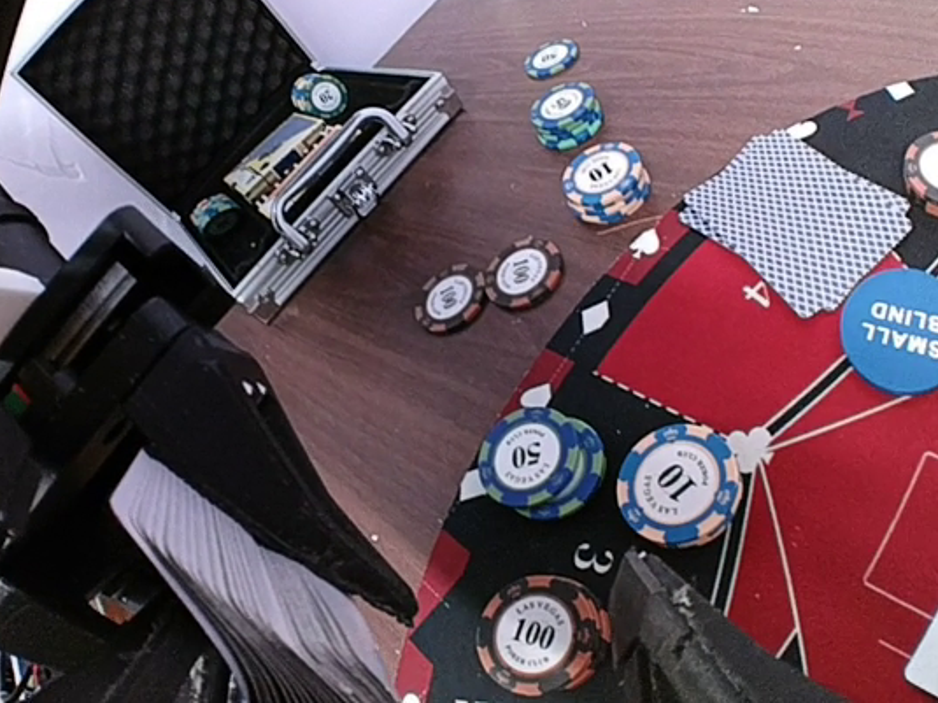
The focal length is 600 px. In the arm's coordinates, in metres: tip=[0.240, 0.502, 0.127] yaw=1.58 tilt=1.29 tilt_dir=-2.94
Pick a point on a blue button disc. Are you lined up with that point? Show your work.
Blue button disc: pixel (902, 318)
Going straight down, the gripper lands at: (616, 657)
Offset right in the picture ≈ 0.128 m
Offset up in the picture ≈ 0.074 m
Picture right, in the arm's axes = (cos(yaw), sin(yaw)) = (cos(1.58), sin(1.58)) = (-0.009, 1.000)
Picture up, in the arm's axes = (-sin(yaw), cos(yaw)) = (-1.000, -0.009)
Move = offset right * picture right + offset up * picture up = 0.128 * (-0.009, 1.000) + 0.074 * (-1.000, -0.009) = (-0.075, 0.127) m
Goal = tip + move = (0.240, 0.502) + (-0.075, 0.127) = (0.165, 0.629) m
Length of the move = sqrt((-0.075)^2 + 0.127^2) = 0.147 m
Lined up (within 0.02 m)? 0.147 >= 0.02, so no
